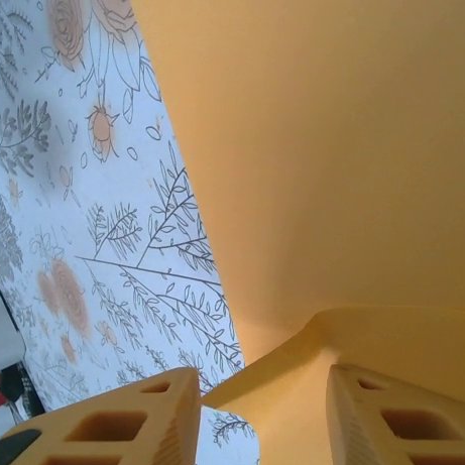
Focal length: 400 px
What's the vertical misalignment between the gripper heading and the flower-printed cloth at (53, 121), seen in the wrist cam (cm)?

up 4.4cm

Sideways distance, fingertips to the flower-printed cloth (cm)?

left 8.8cm

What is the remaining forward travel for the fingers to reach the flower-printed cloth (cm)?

10.2cm

